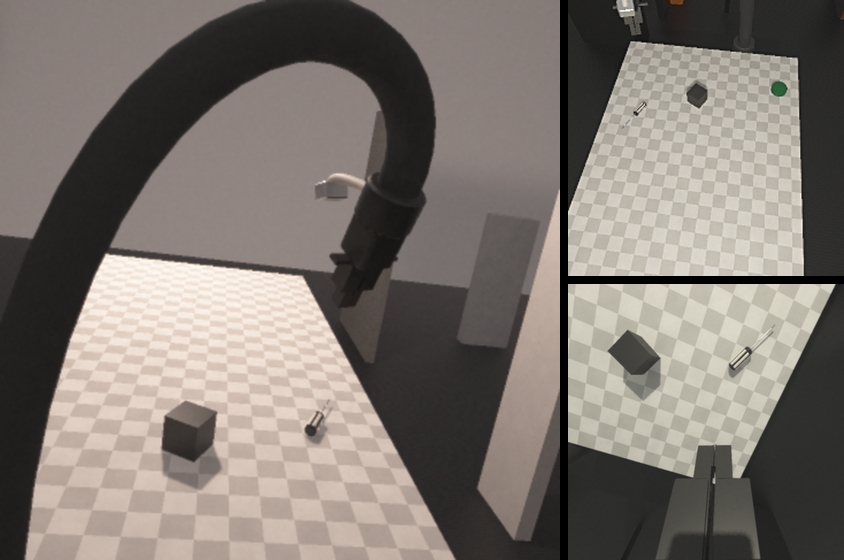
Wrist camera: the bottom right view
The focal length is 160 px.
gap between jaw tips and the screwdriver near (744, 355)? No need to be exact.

Roughly 26 cm

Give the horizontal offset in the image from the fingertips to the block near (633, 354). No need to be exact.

Left 16 cm

